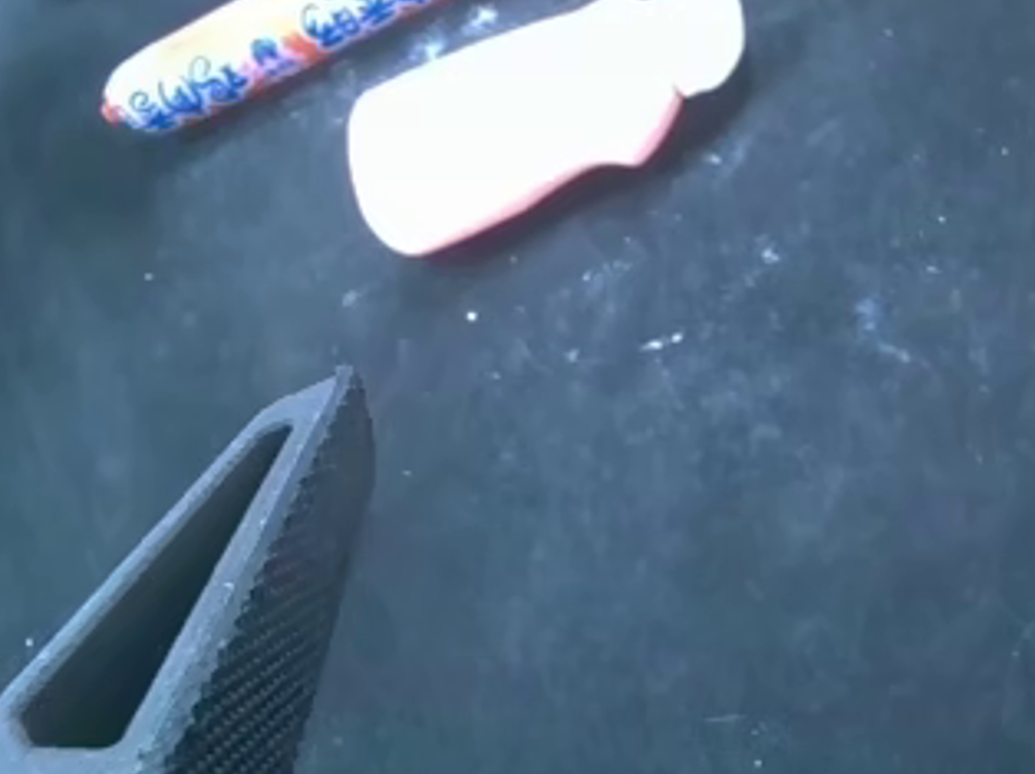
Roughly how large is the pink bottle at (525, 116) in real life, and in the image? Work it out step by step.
Real span ~ 11.9 cm
Edge pixels: (356, 189), (744, 23)
Span in the image = sqrt((744 - 356)**2 + (189 - 23)**2) = 422 px
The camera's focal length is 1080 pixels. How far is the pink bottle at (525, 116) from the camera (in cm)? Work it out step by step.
Distance from the camera = focal length * real span / span in the image = 1080 * 11.9 / 422 = 30.5 cm
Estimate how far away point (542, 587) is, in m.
0.27
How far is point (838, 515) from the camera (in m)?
0.25
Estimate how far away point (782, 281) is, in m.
0.28
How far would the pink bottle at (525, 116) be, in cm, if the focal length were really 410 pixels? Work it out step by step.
Distance from the camera = focal length * real span / span in the image = 410 * 11.9 / 422 = 11.6 cm
